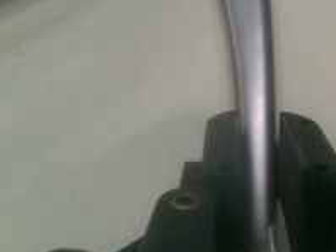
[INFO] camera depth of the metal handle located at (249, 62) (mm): 100
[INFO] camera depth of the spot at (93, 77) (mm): 123
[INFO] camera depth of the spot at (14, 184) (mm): 116
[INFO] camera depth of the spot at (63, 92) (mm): 122
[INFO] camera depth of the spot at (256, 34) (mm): 102
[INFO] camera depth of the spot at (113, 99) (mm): 121
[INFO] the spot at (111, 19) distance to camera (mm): 128
